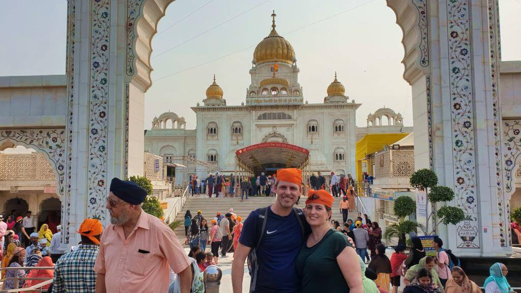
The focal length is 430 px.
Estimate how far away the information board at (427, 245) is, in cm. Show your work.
Endpoints: (426, 235), (426, 255)
Real span ≈ 28.1 cm
Span in the image = 255 − 235 = 20 px
Distance = focal length × real span / span in the image = 430 × 28.1 / 20 = 604.1 cm
